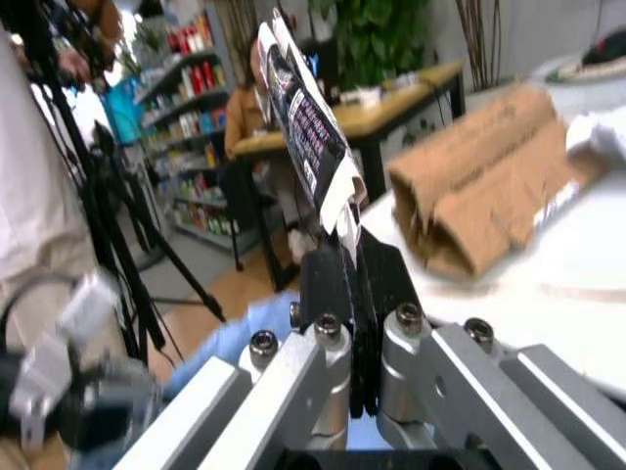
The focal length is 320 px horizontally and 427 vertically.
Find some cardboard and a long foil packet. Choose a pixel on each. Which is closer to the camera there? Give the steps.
Cardboard: at (476, 188), depth ≈ 29.1 cm
Long foil packet: at (318, 147), depth ≈ 13.9 cm
Depths: 13.9 < 29.1
Answer: long foil packet
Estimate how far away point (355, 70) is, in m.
2.505
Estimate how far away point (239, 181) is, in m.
2.027
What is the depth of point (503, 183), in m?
0.295
